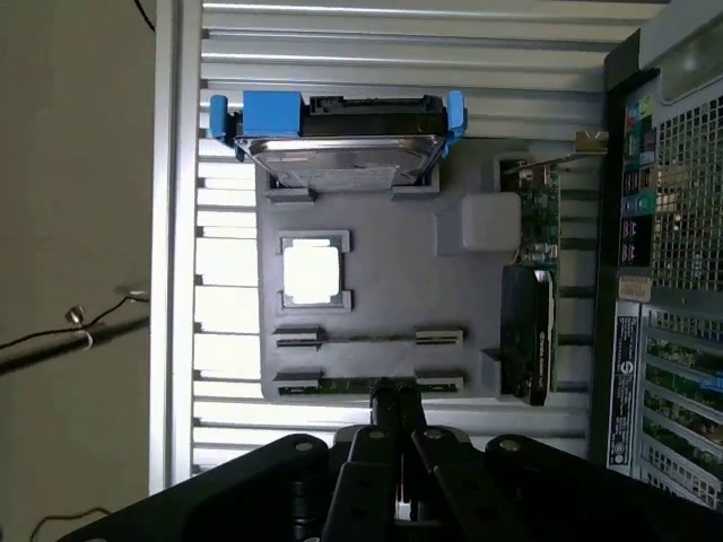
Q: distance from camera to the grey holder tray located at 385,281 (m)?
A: 0.353 m
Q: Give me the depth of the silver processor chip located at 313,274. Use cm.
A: 34.1 cm
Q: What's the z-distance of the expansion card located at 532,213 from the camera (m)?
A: 0.303 m
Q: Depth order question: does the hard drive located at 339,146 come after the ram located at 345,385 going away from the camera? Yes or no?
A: no
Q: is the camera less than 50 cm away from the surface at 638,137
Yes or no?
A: yes
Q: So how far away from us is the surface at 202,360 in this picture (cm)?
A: 36.7 cm
